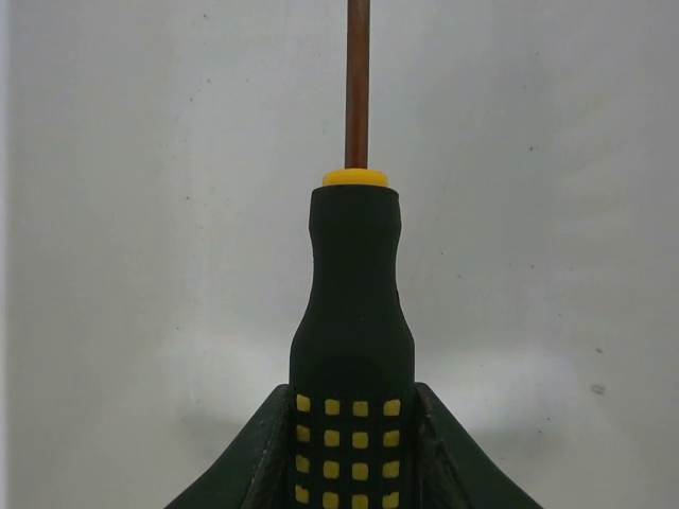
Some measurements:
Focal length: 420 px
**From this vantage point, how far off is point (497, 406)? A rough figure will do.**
I'd say 14 centimetres.

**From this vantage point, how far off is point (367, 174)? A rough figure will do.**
I'd say 8 centimetres.

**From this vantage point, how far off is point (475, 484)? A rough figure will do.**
I'd say 6 centimetres.

